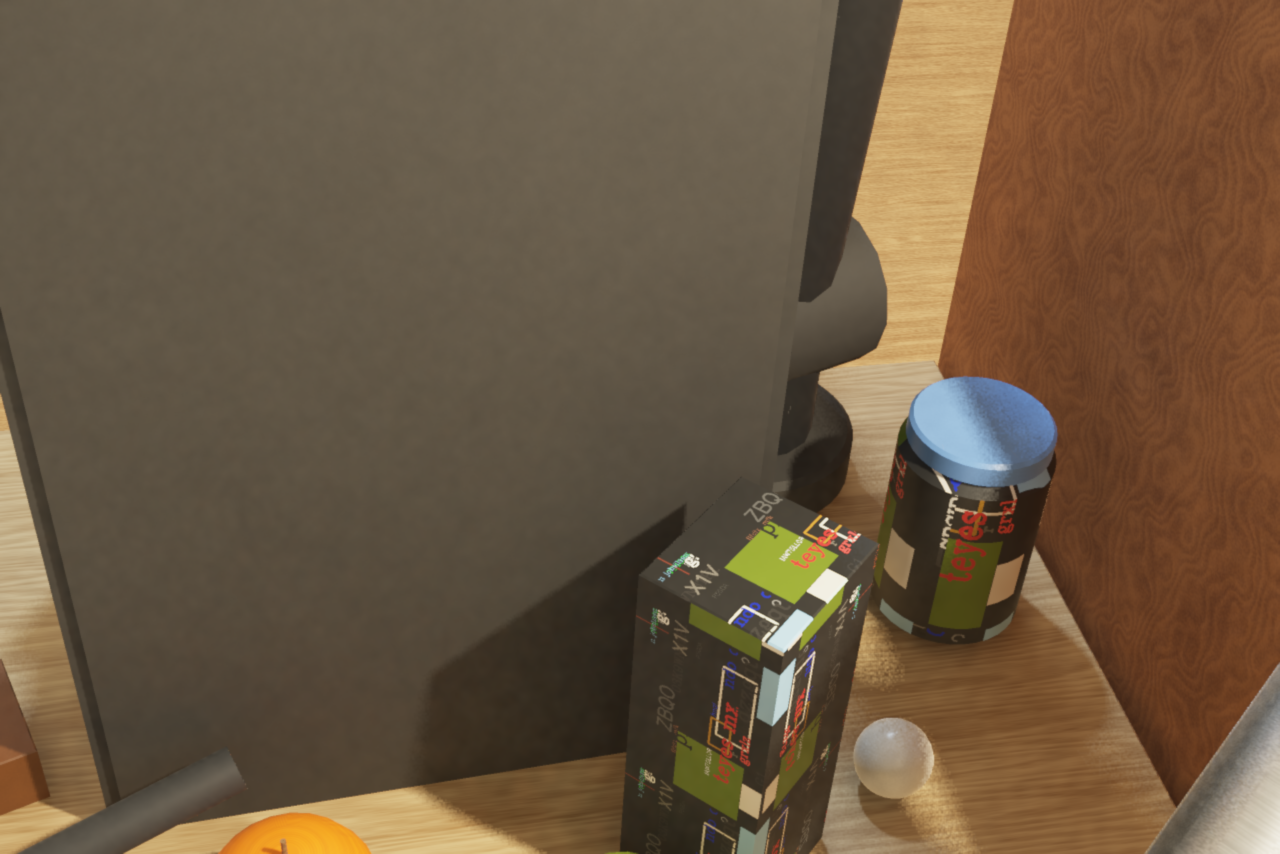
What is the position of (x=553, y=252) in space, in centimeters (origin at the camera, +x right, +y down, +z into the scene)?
(-3.4, -6.8, 62.5)

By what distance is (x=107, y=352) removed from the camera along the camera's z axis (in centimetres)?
60.4

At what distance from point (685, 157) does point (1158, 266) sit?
0.316 metres

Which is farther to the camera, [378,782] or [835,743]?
[378,782]

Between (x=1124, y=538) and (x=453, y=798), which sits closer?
(x=453, y=798)

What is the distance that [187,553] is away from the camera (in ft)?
2.216

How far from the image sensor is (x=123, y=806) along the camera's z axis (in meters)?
0.708

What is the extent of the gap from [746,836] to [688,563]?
13.1 centimetres

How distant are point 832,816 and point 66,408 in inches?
16.51

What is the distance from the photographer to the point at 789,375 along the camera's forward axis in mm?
915

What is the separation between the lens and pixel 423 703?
76.9 cm

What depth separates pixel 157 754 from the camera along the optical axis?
0.747 metres

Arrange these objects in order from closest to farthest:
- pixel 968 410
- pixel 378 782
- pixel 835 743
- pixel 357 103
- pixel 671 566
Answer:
pixel 357 103
pixel 671 566
pixel 835 743
pixel 378 782
pixel 968 410

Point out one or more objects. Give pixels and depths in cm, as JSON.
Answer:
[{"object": "box", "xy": [743, 678], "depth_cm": 64.1}, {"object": "ball", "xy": [893, 758], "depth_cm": 79.1}]

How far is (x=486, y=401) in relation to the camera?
0.663m

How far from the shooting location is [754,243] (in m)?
0.645

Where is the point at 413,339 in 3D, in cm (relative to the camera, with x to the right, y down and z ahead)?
(-8.9, -3.4, 63.5)

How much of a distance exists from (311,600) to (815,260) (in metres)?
0.335
